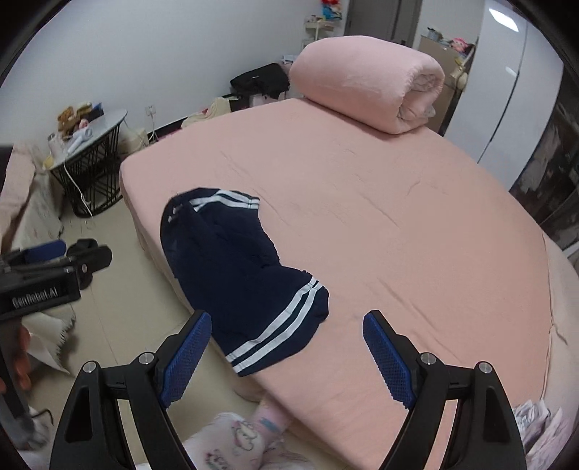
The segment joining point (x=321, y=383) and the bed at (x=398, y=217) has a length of 35.0 cm.
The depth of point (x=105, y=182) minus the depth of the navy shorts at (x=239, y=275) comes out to 73.1 cm.
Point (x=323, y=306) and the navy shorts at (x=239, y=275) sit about 13.5 cm from each other.
